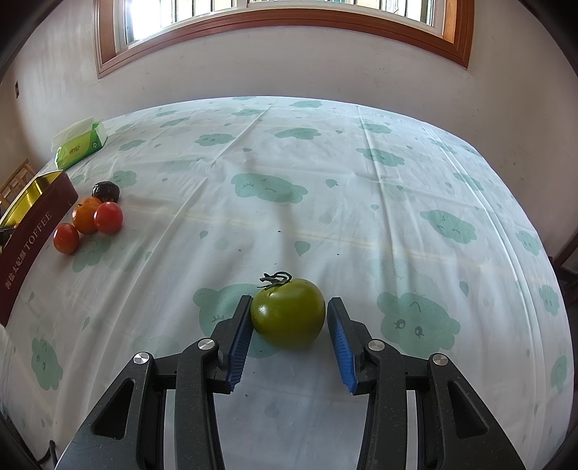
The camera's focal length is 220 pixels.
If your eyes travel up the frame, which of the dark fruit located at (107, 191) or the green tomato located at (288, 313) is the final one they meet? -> the dark fruit
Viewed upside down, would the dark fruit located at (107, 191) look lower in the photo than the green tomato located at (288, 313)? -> yes
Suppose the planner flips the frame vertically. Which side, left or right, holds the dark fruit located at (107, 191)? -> left
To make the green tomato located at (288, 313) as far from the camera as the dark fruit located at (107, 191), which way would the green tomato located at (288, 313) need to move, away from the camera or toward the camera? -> away from the camera
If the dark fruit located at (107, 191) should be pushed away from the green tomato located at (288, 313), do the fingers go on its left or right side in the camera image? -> right
